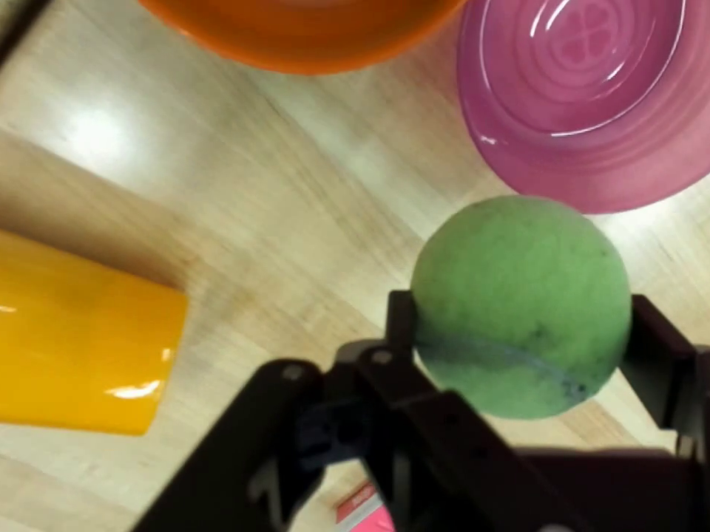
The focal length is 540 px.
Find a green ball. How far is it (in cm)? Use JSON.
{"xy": [521, 295], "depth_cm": 12.9}
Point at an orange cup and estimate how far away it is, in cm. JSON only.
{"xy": [59, 332], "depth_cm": 20.1}
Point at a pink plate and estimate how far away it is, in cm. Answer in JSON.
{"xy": [651, 174], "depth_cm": 21.4}
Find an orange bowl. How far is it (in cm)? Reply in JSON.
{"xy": [303, 60], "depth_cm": 15.7}
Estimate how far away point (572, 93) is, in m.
0.23
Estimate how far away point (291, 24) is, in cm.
17.3
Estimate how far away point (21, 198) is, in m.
0.23
